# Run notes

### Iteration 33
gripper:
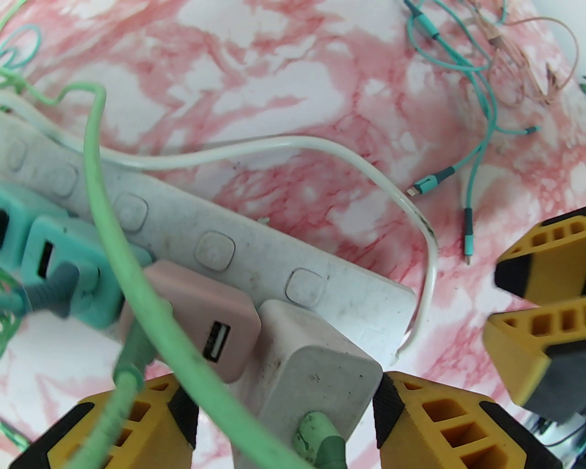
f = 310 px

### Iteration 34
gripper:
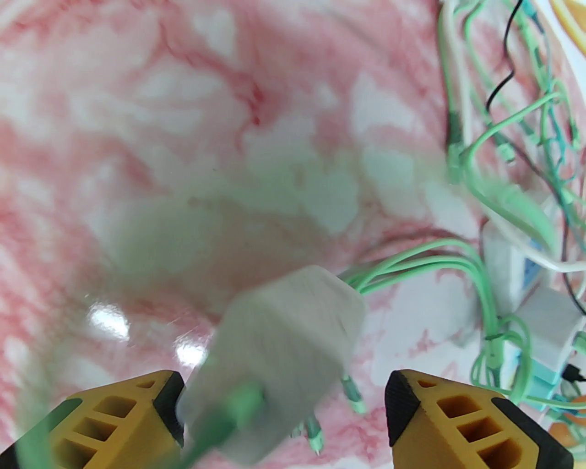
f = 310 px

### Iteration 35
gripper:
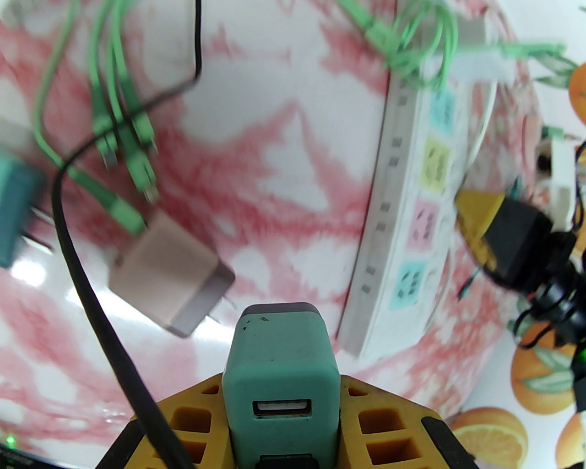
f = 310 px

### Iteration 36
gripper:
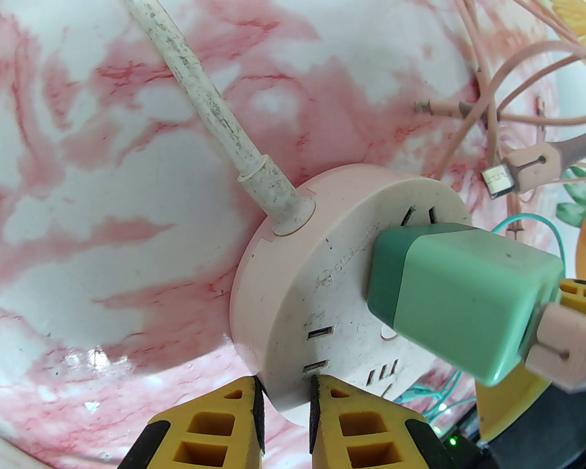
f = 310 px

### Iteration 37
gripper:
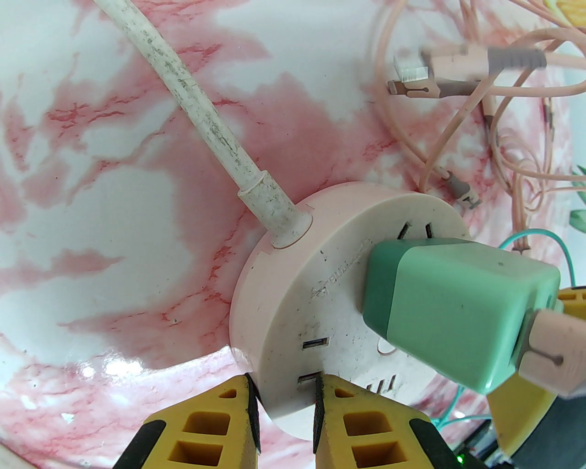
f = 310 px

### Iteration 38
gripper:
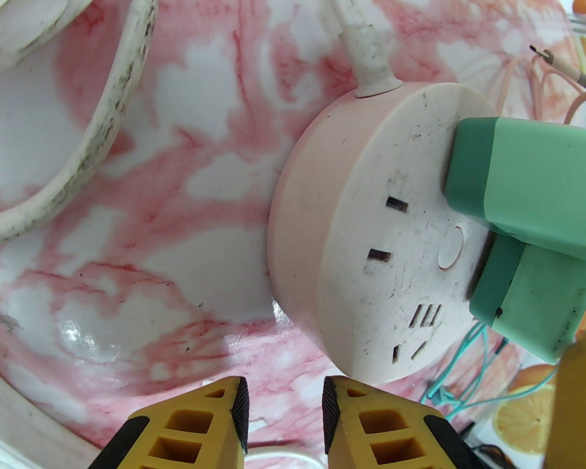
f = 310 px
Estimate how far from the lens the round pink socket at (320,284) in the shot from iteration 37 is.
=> 0.08 metres
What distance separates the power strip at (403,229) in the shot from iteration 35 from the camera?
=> 0.18 metres
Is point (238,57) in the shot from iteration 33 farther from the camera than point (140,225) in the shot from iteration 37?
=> yes
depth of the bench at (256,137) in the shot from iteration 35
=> 0.15 metres
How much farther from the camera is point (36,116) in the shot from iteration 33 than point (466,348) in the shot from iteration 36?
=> 0.07 metres
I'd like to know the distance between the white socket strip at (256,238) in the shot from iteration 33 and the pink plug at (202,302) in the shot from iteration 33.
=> 0.05 metres
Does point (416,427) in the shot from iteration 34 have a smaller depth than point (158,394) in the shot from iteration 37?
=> yes
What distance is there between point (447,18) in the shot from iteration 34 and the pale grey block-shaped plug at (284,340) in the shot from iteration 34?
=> 0.18 metres
